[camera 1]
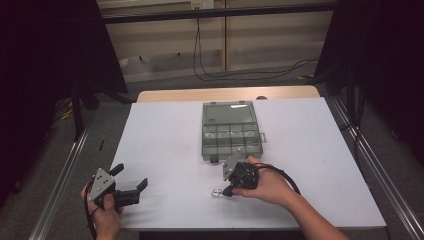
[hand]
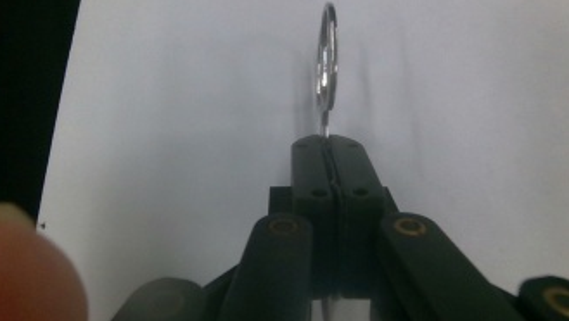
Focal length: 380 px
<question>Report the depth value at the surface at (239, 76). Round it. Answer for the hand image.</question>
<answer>Approximately 5 inches</answer>
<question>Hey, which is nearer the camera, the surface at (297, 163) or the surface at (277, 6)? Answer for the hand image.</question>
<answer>The surface at (297, 163)</answer>
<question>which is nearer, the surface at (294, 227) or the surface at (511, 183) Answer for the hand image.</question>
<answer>The surface at (294, 227)</answer>
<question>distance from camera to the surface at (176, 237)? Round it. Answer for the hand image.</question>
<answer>Approximately 5 inches</answer>
